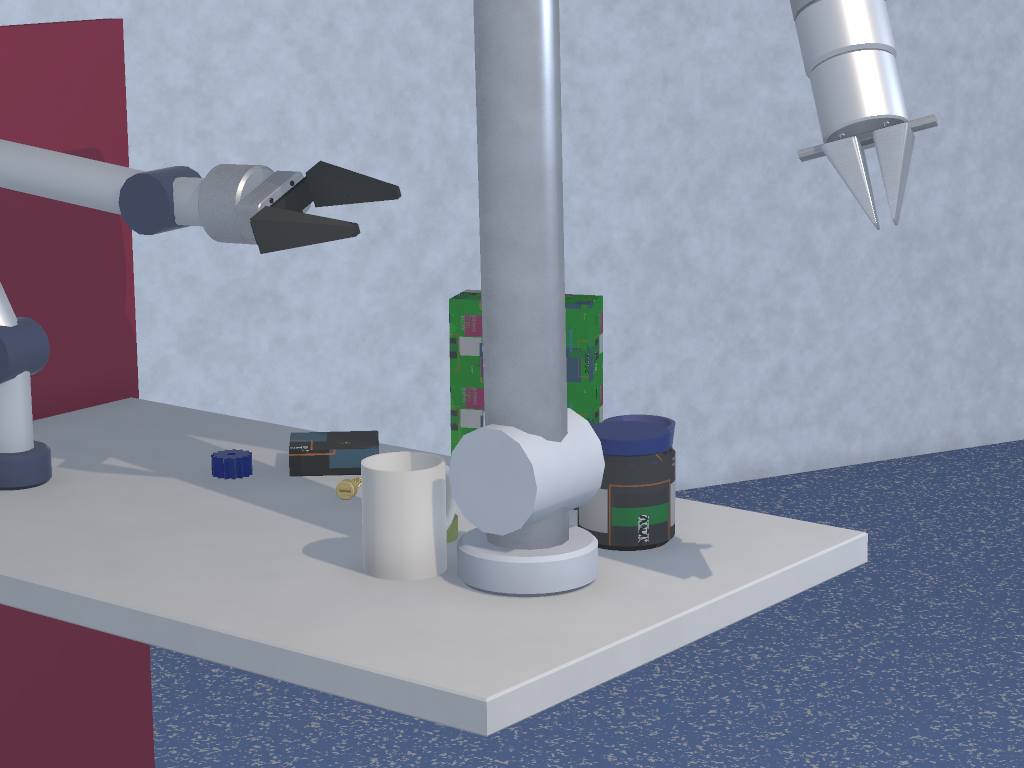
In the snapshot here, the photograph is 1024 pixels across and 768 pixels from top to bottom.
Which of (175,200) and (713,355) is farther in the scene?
(713,355)

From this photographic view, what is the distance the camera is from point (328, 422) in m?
5.259

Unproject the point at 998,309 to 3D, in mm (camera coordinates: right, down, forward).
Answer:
(1260, -193, 6100)

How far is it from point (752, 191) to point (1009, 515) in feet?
3.223

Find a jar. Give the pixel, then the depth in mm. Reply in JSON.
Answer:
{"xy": [633, 487], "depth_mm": 2083}

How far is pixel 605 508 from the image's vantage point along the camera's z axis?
6.862 ft

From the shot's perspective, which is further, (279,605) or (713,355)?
(713,355)

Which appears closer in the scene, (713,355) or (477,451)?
(477,451)

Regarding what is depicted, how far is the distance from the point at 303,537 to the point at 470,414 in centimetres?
21.1

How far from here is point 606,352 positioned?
556.6cm

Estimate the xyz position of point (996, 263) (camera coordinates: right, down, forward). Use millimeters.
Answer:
(1249, -311, 6069)

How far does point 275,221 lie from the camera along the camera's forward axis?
2.103 metres

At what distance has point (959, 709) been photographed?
4.219 metres

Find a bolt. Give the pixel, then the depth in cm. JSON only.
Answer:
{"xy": [348, 488], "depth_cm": 227.7}

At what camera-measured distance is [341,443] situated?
239.1cm

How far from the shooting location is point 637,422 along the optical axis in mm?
2147

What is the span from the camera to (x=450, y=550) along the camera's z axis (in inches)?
82.98

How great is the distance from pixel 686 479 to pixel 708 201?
0.680m

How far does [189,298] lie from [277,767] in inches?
54.82
